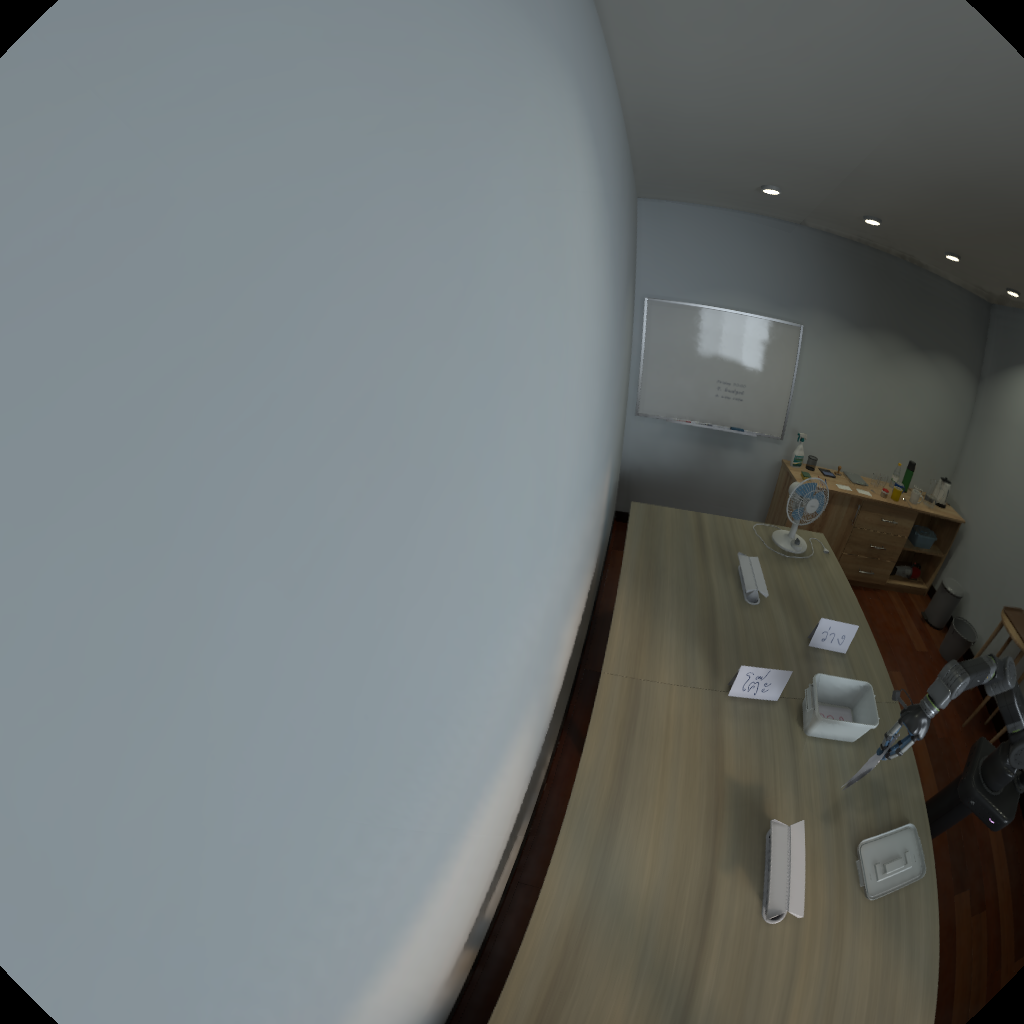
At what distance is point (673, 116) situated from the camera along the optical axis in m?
0.925

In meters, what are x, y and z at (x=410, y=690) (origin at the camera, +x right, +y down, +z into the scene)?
(-0.061, 0.107, 0.227)

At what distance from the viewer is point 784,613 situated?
1399 mm

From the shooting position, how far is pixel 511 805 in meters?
0.735

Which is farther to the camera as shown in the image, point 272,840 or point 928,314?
point 928,314

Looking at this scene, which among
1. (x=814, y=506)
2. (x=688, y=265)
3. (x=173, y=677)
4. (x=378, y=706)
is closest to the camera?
(x=173, y=677)

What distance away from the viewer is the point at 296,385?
0.115 meters

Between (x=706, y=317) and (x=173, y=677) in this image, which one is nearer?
(x=173, y=677)

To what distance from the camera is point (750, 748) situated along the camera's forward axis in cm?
92.7

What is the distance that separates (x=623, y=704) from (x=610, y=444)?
0.986 metres

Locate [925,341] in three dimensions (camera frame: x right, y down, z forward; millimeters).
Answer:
(3177, -1310, 1816)

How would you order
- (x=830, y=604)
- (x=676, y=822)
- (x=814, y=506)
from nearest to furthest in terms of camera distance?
(x=676, y=822)
(x=830, y=604)
(x=814, y=506)

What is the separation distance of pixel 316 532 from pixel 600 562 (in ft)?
7.524

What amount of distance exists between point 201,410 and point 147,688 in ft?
0.247

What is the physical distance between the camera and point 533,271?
325mm

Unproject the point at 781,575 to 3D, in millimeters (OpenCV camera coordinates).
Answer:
(1245, 293, 1610)

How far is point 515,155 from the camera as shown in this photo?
0.234m

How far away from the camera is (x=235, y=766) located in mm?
99

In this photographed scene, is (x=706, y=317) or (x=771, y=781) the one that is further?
(x=706, y=317)

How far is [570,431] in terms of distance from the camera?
0.626 meters

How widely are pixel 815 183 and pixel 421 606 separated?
7.818 feet

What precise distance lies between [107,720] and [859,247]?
143.30 inches

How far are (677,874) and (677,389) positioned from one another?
2.886m
